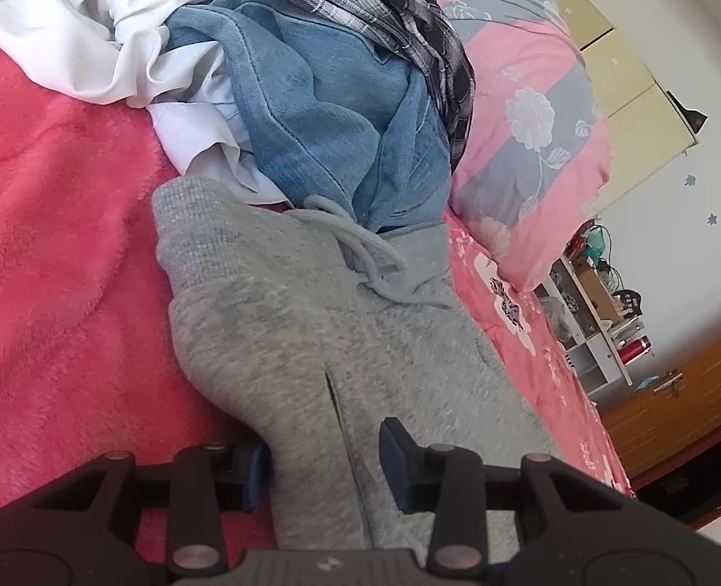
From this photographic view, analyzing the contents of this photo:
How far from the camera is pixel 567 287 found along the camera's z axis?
6.992 feet

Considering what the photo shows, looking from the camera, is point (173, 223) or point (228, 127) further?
point (228, 127)

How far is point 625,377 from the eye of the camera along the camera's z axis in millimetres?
2028

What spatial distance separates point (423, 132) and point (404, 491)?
0.290 metres

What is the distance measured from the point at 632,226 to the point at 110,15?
106.34 inches

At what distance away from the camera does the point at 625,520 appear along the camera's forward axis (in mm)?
61

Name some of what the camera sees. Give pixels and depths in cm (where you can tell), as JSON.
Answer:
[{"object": "grey sweatpants", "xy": [301, 346]}, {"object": "knotted drawstring", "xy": [372, 268], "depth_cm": 27.5}, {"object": "dark plaid shirt", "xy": [366, 1], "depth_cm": 22.9}]

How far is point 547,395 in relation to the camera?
703 mm

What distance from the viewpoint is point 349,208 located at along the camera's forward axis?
0.880ft

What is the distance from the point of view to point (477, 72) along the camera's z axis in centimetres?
68.0

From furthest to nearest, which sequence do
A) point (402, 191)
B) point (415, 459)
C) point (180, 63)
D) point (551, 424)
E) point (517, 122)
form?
point (517, 122) > point (551, 424) > point (402, 191) > point (180, 63) > point (415, 459)

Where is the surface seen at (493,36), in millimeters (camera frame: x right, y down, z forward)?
(236, -445, 651)

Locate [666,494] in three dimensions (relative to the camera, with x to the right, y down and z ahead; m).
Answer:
(2.254, 1.386, 2.392)

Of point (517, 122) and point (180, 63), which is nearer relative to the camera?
point (180, 63)

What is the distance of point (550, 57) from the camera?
2.340 feet

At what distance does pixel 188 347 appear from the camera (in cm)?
12.3

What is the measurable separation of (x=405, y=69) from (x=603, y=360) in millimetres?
2273

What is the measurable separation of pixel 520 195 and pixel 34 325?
84.2 cm
